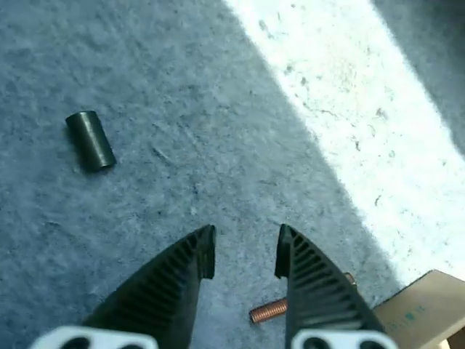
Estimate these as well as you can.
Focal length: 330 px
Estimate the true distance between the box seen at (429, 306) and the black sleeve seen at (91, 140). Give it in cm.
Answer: about 23.8cm
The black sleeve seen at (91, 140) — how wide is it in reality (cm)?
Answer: about 2.0cm
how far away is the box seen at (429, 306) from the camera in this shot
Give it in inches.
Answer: about 8.5in
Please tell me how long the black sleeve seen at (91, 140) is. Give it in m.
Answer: about 0.035m
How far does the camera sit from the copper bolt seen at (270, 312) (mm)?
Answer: about 221mm
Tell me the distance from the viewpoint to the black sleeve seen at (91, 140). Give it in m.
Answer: about 0.192m
